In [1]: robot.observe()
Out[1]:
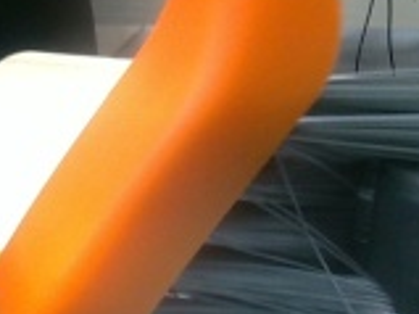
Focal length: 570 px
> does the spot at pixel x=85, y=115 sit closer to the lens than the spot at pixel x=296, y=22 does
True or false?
false
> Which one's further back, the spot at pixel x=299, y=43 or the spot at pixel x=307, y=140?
spot at pixel x=307, y=140
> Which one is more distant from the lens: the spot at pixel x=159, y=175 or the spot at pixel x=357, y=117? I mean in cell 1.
spot at pixel x=357, y=117
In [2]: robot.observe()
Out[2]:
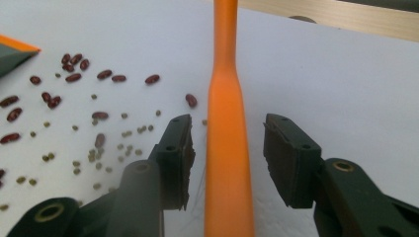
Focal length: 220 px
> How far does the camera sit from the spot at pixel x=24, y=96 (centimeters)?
23.3
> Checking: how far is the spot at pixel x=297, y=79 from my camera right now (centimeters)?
22.2
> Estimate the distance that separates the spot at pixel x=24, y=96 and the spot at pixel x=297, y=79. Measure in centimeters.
29.4
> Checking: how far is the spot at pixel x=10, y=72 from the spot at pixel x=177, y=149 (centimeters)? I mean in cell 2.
29.7
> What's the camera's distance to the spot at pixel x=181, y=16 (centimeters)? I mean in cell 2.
29.5
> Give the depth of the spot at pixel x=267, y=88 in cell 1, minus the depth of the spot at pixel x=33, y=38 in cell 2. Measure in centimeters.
-21.7
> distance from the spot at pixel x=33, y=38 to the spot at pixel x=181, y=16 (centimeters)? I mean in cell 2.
20.4
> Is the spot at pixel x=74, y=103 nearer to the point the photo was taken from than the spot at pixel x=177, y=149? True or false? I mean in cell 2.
false
